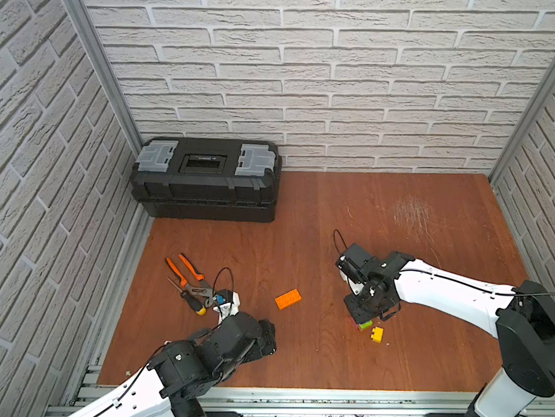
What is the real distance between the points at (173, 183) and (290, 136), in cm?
39.1
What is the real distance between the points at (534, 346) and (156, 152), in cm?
98.8
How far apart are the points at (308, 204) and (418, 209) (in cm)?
35.2
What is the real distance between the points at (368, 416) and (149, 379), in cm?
49.5
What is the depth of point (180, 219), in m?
1.116
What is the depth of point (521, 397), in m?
0.541
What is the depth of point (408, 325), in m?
0.911
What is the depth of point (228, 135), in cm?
114.2
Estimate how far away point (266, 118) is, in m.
1.096
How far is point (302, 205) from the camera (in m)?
1.161
